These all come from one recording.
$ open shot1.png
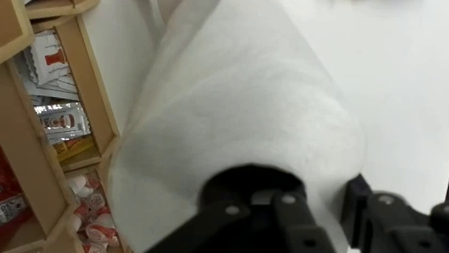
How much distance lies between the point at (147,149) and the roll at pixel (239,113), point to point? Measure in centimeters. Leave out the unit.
3.6
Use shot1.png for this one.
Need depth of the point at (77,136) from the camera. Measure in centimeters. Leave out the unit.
46.2
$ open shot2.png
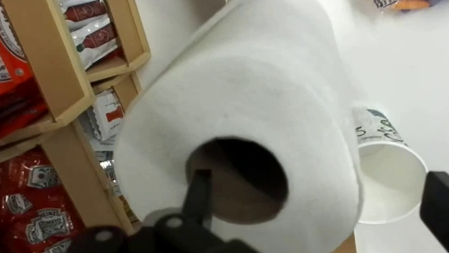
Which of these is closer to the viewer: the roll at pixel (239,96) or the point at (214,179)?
roll at pixel (239,96)
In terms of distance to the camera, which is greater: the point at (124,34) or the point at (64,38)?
point at (124,34)
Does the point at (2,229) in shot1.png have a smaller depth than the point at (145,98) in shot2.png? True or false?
False
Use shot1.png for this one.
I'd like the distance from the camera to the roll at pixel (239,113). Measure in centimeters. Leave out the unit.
13.5
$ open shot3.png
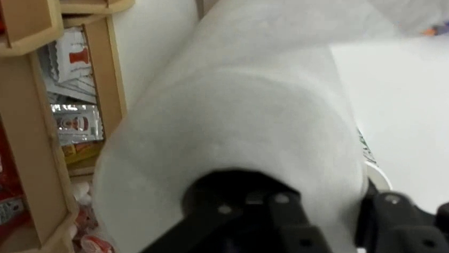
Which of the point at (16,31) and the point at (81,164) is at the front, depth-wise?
point at (16,31)
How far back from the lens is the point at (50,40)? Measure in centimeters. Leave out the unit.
27.4
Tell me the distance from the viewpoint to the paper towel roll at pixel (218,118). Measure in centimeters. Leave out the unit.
13.2
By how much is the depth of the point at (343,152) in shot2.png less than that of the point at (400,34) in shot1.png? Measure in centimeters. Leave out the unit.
25.3
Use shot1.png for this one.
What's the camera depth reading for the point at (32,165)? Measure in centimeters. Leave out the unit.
34.3
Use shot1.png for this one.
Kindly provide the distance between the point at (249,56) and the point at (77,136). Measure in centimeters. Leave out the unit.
36.6
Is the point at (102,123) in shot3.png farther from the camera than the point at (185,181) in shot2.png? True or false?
True
